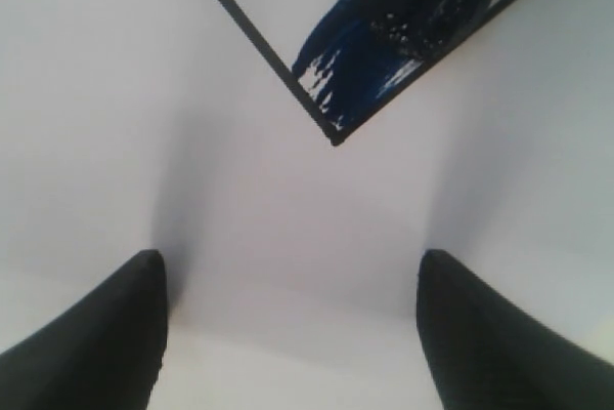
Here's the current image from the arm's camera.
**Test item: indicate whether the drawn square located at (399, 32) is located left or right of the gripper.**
right

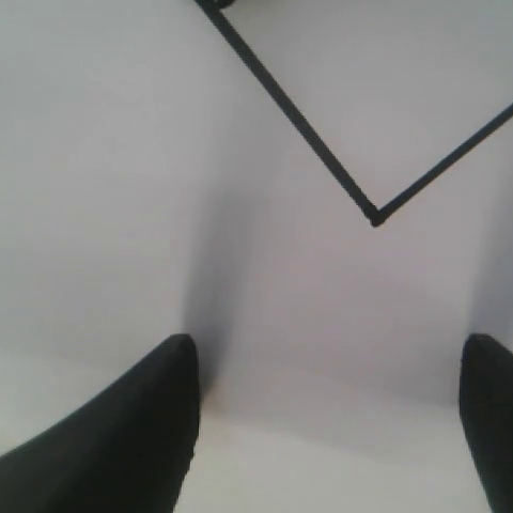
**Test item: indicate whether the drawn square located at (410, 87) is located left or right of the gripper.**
right

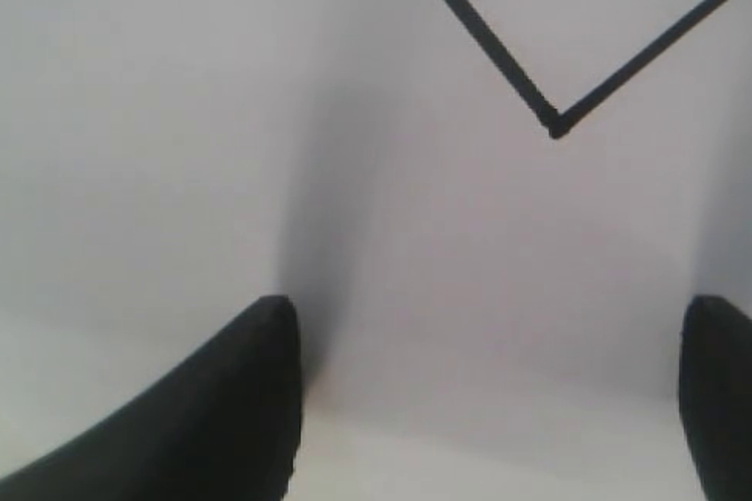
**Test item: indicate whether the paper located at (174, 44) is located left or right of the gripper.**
left

